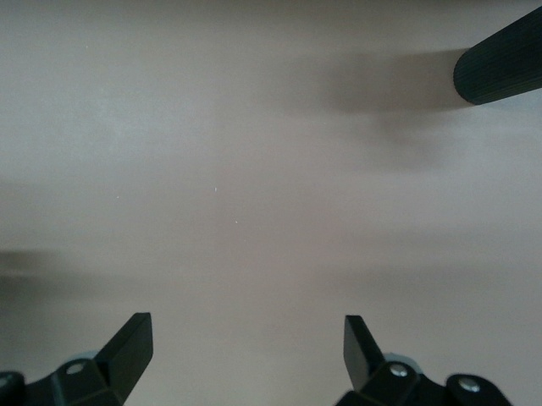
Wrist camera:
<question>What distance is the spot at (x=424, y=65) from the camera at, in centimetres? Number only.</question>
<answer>54.2</answer>
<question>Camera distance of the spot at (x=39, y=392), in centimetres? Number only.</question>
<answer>10.1</answer>
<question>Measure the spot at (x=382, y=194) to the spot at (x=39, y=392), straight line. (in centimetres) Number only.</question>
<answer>54.3</answer>
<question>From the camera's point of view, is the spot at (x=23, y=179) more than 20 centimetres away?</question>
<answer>Yes.</answer>
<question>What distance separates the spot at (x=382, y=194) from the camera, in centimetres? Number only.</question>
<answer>57.0</answer>
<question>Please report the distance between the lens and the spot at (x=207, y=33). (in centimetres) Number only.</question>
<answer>53.6</answer>
